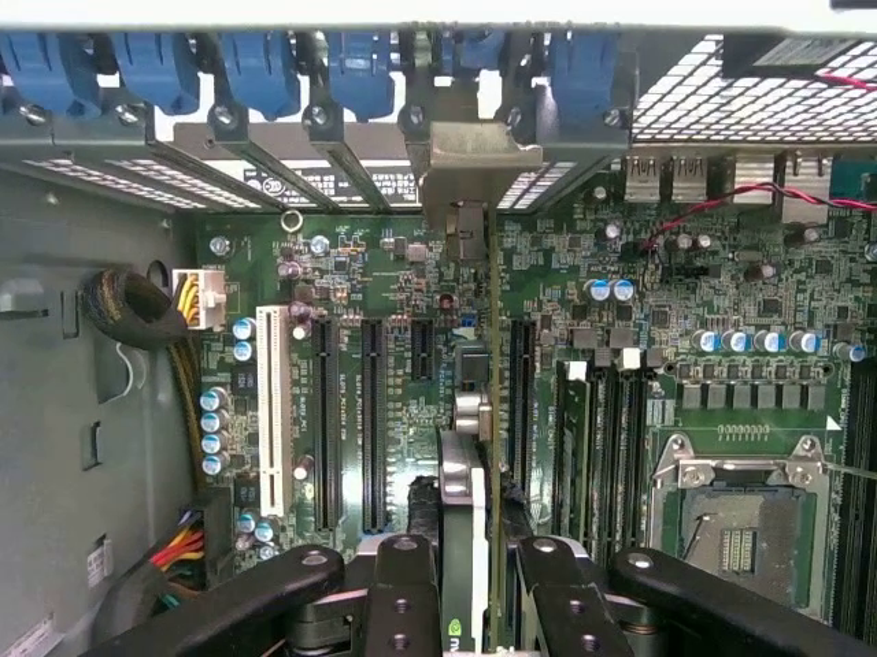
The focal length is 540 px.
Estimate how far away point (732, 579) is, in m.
0.232
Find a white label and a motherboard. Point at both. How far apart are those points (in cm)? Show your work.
White label: at (796, 51), depth ≈ 8.4 cm
Motherboard: at (680, 375), depth ≈ 22.6 cm
Gap in the image plane ≈ 7.7 cm
Depth gap = 22.6 - 8.4 = 14.2 cm
Straight-line distance = √(gap in the image plane² + depth gap²) = √(7.7² + 14.2²) = 16.2 cm
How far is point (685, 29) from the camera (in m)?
0.072
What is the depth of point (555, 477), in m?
0.229
